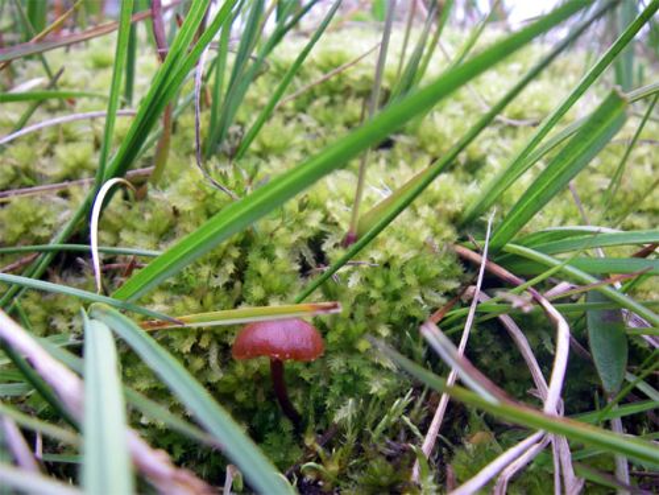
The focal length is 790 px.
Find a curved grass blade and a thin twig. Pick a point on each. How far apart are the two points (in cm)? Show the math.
Curved grass blade: at (245, 316), depth ≈ 17.5 cm
Thin twig: at (454, 372), depth ≈ 19.2 cm
Offset across the image ≈ 5.1 cm
Depth offset = 19.2 − 17.5 = 1.7 cm
Total distance = √(offset across the image² + depth offset²) = √(5.1² + 1.7²) = 5.4 cm
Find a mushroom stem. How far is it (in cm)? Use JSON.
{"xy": [284, 392], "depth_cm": 19.3}
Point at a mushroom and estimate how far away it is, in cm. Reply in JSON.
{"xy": [280, 351], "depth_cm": 17.3}
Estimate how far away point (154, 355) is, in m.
0.147
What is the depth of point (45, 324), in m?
0.214
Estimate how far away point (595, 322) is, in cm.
19.5
